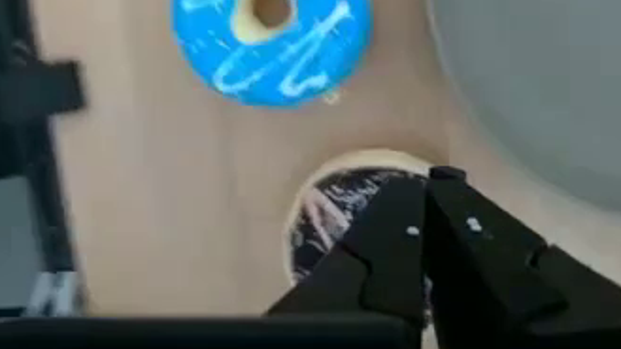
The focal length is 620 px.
- The choc sprinkled donut at pixel (335, 214) closer than 34 cm to the fingertips?
- yes
